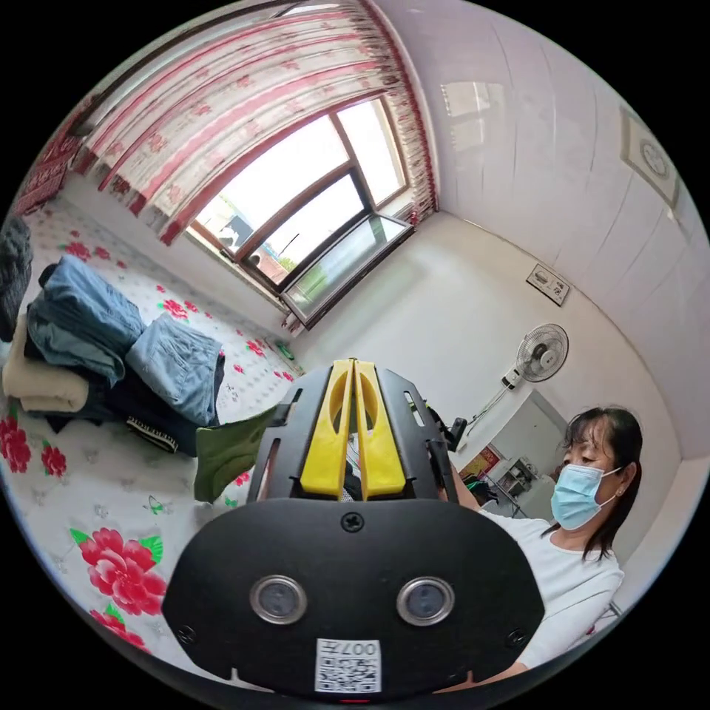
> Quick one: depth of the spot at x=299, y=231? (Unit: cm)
approximately 175.4 cm
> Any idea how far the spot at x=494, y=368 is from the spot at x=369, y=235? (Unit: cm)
approximately 176.4 cm
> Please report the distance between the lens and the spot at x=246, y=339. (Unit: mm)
approximately 1524 mm
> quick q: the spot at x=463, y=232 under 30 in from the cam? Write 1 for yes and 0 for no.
0
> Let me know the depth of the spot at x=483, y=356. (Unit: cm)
approximately 150.9 cm
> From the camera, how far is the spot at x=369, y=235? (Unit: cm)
approximately 196.8 cm
